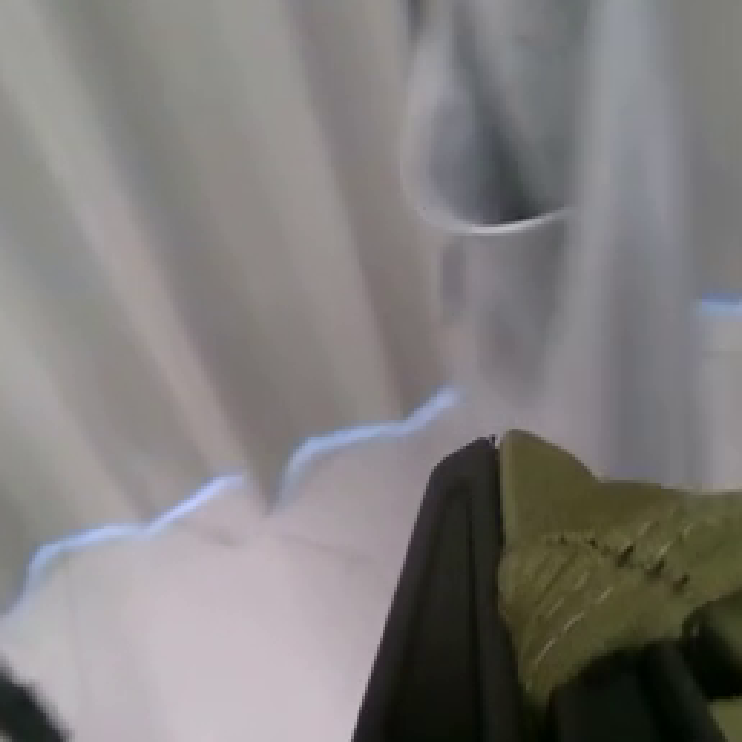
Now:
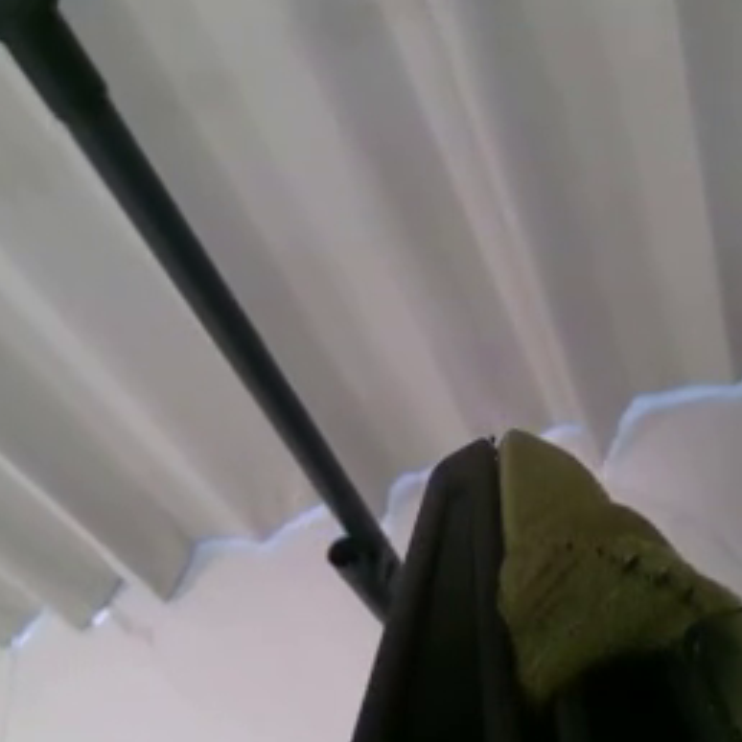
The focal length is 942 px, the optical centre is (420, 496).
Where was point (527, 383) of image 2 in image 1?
[175, 424]
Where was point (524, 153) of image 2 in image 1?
[138, 149]
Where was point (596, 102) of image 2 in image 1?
[214, 96]
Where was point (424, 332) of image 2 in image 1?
[47, 364]
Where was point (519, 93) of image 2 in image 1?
[122, 77]
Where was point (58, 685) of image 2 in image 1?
out of view
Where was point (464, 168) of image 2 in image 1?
[69, 163]
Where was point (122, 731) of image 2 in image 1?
out of view
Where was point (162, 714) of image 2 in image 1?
out of view
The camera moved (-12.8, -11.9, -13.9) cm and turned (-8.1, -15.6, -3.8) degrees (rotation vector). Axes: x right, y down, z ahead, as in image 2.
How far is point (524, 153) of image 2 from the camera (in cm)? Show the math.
In image 1: (138, 149)
Lens distortion: small
Corrected for the turn = (138, 149) rotated by (8.1, 15.6, 3.8) degrees = (422, -4)
Disparity in y = -4 - 153 = -157 px
Pixels from centre = -4 - 496 = -500 px
Depth = (focal length * move down - pixels from centre * move ahead) / disparity = (942 * (-11.9) - (-500) * (-13.9)) / (-157) = (-11209.8 - 6950) / (-157) = -18159.8 / (-157) = 115.7 cm
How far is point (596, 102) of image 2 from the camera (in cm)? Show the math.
In image 1: (214, 96)
Lens distortion: small
Corrected for the turn = (214, 96) rotated by (8.1, 15.6, 3.8) degrees = (501, -68)
Disparity in y = -68 - 102 = -170 px
Pixels from centre = -68 - 496 = -564 px
Depth = (focal length * move down - pixels from centre * move ahead) / disparity = (942 * (-11.9) - (-564) * (-13.9)) / (-170) = (-11209.8 - 7839.6) / (-170) = -19049.4 / (-170) = 112.1 cm
